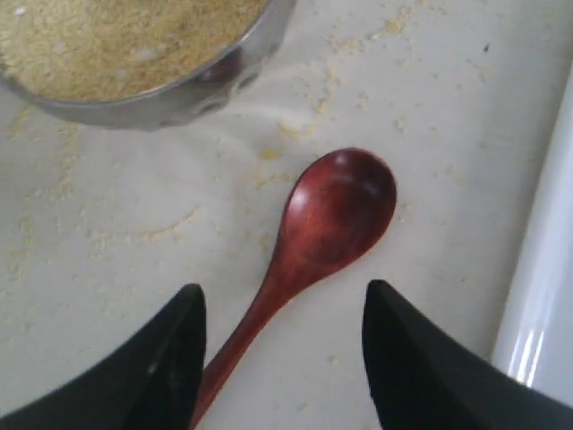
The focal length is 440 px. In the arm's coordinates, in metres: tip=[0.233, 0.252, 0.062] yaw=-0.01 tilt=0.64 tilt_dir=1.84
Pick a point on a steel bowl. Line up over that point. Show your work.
Steel bowl: pixel (175, 103)
Going straight down, the gripper lands at: (312, 313)
Gap right in the picture: about -0.042 m
Gap up in the picture: about 0.073 m
Picture right, in the arm's axes = (cos(yaw), sin(yaw)) = (cos(-0.01), sin(-0.01)) = (1.000, -0.010)
Picture up, in the arm's axes = (-sin(yaw), cos(yaw)) = (0.010, 1.000)
Move = gap right * picture right + gap up * picture up = -0.042 * (1.000, -0.010) + 0.073 * (0.010, 1.000) = (-0.041, 0.073) m
New position = tip + move = (0.233, 0.252) + (-0.041, 0.073) = (0.192, 0.325) m
Length of the move = sqrt((-0.041)^2 + 0.073^2) = 0.084 m
Already lined up (within 0.02 m)? 0.084 >= 0.02, so no
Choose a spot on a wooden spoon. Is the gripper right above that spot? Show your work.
Wooden spoon: pixel (341, 203)
Going straight down, the gripper lands at: (312, 313)
Gap right in the picture: about 0.014 m
Gap up in the picture: about 0.045 m
Picture right, in the arm's axes = (cos(yaw), sin(yaw)) = (cos(-0.01), sin(-0.01)) = (1.000, -0.010)
Picture up, in the arm's axes = (-sin(yaw), cos(yaw)) = (0.010, 1.000)
Move = gap right * picture right + gap up * picture up = 0.014 * (1.000, -0.010) + 0.045 * (0.010, 1.000) = (0.014, 0.045) m
New position = tip + move = (0.233, 0.252) + (0.014, 0.045) = (0.247, 0.297) m
Length of the move = sqrt(0.014^2 + 0.045^2) = 0.047 m
Lined up (within 0.02 m)? 0.047 >= 0.02, so no
